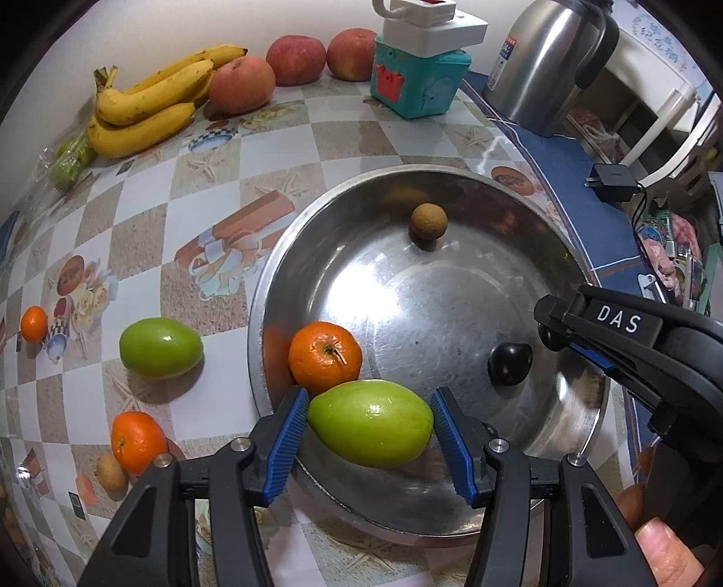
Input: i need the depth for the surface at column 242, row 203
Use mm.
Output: I'd estimate 177 mm.
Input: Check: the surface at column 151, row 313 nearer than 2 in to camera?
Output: no
